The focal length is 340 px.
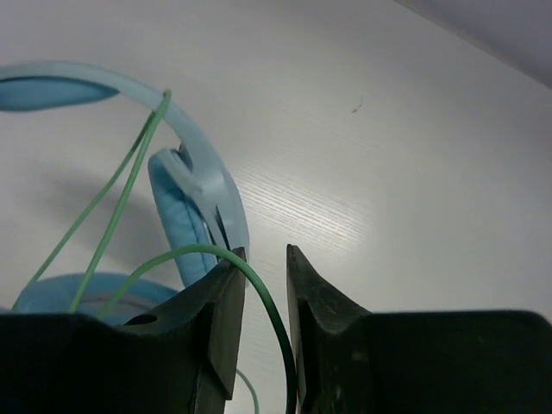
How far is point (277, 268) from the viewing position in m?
0.401

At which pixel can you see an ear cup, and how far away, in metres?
(177, 216), 0.203 metres

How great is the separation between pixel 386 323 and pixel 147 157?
0.390 metres

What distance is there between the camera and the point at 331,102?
0.446m

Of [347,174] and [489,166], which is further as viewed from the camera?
[489,166]

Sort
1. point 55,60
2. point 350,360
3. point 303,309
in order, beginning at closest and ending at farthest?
1. point 350,360
2. point 303,309
3. point 55,60

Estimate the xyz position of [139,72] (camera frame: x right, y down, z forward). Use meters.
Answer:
(-0.161, -0.160, 0.393)

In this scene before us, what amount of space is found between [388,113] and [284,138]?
0.509ft

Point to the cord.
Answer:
(268, 302)

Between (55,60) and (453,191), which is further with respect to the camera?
(453,191)

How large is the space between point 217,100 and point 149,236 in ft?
0.587

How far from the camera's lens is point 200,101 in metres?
0.405

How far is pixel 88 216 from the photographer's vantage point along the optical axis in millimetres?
361

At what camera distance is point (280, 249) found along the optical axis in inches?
15.93

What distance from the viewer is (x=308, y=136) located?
16.99 inches

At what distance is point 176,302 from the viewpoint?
0.284ft

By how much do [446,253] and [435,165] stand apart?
0.121m

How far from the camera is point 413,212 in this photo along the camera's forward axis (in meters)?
0.452

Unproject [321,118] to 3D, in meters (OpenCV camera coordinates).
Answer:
(0.056, -0.117, 0.439)
